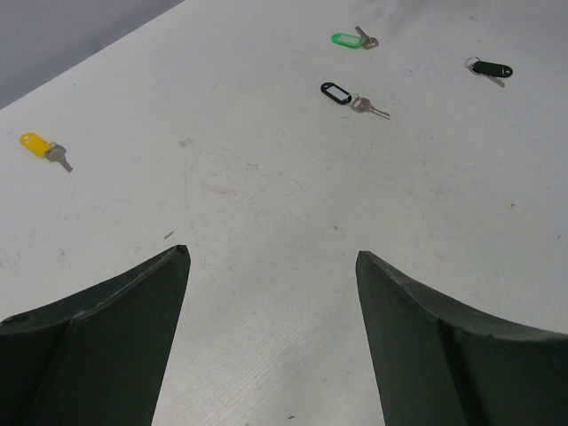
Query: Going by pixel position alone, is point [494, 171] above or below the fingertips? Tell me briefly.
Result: In the picture, point [494, 171] is above the fingertips.
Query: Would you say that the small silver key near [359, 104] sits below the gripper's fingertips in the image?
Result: No.
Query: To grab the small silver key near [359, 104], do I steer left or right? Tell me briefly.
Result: Measured against the claw, the small silver key near [359, 104] lies right.
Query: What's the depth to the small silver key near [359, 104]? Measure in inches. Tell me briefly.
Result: The small silver key near [359, 104] appears at a camera distance of 17.7 inches.
